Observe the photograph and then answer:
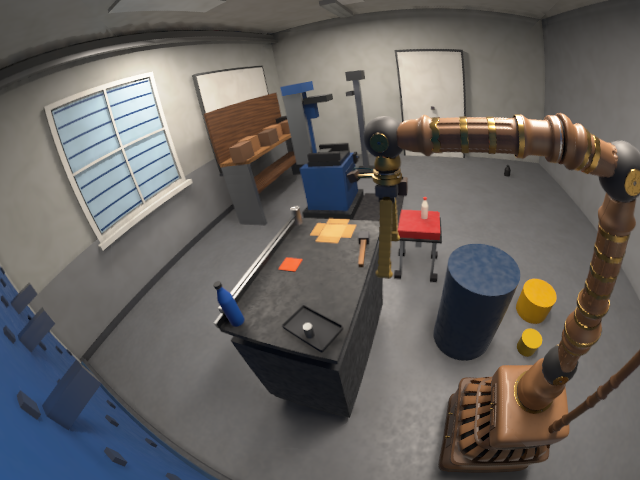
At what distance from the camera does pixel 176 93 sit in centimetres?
294.4

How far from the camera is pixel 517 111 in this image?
3.878m

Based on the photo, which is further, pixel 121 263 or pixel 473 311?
pixel 121 263

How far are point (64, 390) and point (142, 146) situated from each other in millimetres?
3223

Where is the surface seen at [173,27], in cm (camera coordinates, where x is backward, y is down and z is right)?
(-244.0, -293.3, -202.2)

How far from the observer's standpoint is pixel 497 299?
1209 millimetres

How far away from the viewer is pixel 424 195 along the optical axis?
3691 mm

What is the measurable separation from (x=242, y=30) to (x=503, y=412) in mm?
5975

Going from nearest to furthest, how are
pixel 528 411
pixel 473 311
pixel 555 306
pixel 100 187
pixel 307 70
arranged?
pixel 528 411
pixel 473 311
pixel 555 306
pixel 100 187
pixel 307 70

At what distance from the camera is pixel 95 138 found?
1.998m

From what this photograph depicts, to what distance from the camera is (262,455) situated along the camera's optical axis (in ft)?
4.174

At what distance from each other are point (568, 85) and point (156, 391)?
673.1 centimetres

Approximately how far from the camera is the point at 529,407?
2.163ft

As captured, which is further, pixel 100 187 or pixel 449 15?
pixel 449 15

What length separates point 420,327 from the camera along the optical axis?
6.317 ft

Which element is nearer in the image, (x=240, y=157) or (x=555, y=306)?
(x=555, y=306)

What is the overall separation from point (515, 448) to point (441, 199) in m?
3.320

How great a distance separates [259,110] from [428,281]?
3.662m

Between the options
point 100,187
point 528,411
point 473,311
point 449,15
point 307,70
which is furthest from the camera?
point 307,70

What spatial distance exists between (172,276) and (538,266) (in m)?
4.278

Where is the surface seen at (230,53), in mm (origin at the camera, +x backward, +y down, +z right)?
(-3737, -3318, -1592)

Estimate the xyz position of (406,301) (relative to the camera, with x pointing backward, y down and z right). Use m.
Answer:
(-2.176, 0.532, 0.748)

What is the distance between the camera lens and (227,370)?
186.0 cm
